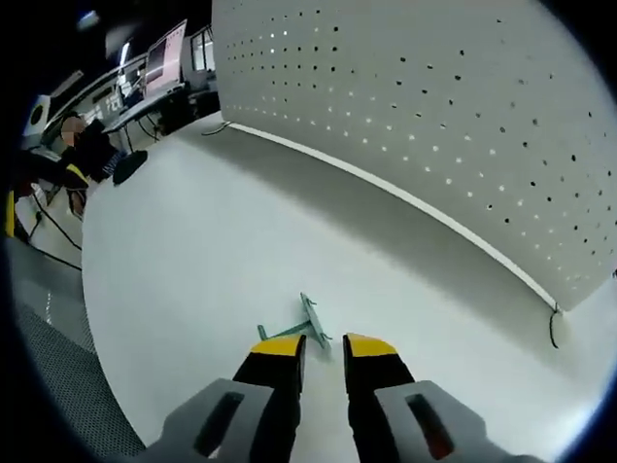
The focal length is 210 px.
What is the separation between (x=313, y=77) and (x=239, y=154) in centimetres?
16.0

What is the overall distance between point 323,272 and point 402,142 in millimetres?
151

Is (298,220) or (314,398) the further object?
(298,220)

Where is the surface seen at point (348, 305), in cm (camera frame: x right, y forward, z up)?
(2.9, 14.3, -5.5)

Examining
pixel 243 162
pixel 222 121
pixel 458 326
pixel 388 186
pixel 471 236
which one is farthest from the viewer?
pixel 222 121

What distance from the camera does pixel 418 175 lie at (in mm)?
190

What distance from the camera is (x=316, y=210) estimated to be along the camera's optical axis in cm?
20.7

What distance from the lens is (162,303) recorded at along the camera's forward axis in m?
0.139

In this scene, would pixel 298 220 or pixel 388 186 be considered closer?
pixel 298 220

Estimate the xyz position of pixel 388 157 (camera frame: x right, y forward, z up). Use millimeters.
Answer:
(86, 202, 82)

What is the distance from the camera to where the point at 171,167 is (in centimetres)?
28.6

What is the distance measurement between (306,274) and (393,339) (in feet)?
0.275

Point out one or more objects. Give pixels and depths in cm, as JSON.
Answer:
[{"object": "white table", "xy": [173, 252], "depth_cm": 17.4}, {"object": "green hook", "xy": [309, 323], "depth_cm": 13.4}, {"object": "pegboard", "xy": [435, 106], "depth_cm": 13.2}]

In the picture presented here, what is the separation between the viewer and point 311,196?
221 millimetres

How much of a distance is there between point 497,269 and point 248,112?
17.25 inches

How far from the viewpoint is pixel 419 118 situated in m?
0.151

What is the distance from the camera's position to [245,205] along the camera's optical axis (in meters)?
0.213

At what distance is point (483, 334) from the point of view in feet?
0.370
